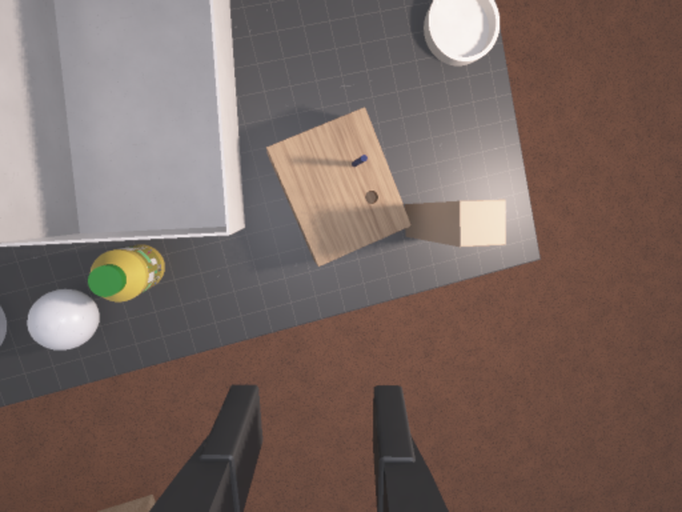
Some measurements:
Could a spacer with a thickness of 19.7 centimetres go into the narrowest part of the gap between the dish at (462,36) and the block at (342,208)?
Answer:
No
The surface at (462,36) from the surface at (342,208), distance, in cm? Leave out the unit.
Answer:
27.4
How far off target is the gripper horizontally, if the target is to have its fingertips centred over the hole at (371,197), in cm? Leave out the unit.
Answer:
12.0
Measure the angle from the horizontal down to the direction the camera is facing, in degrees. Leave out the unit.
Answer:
80
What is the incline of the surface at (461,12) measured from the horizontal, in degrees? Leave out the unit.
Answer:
0
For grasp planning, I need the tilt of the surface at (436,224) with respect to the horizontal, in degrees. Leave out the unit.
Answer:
90
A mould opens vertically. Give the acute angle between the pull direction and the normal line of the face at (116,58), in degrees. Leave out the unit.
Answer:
0
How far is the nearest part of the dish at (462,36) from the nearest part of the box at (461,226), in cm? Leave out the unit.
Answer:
17.2
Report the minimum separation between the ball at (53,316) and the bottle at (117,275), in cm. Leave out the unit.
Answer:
3.0
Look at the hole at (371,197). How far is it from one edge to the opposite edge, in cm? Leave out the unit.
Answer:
1.5
